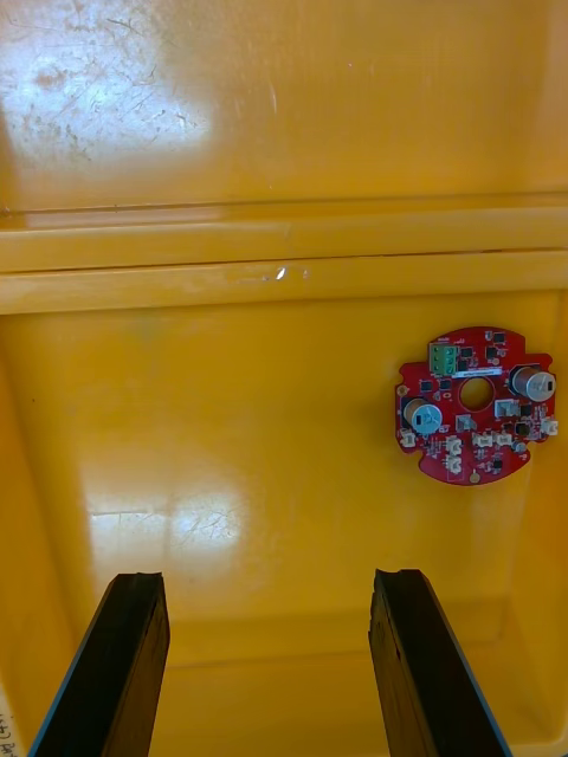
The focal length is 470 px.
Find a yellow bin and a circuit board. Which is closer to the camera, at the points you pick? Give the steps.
Yellow bin: at (212, 282), depth ≈ 17.4 cm
Circuit board: at (437, 408), depth ≈ 24.0 cm
Depths: 17.4 < 24.0
Answer: yellow bin
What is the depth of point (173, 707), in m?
0.311
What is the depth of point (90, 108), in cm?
20.8
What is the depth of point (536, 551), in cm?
28.8
